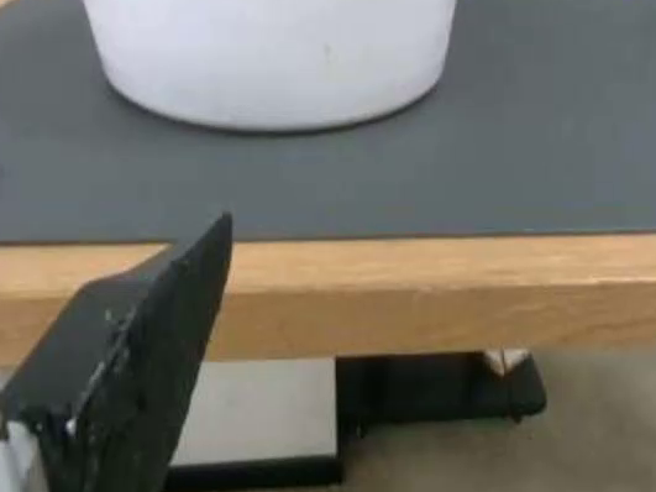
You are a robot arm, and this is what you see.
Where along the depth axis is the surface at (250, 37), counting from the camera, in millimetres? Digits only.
272
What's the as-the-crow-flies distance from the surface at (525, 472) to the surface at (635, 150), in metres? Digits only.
1.006
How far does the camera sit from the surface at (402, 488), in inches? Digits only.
46.4
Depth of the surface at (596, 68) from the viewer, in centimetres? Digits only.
37.8
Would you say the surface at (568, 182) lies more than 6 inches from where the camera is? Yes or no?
Yes.
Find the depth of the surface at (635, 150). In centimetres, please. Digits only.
29.1
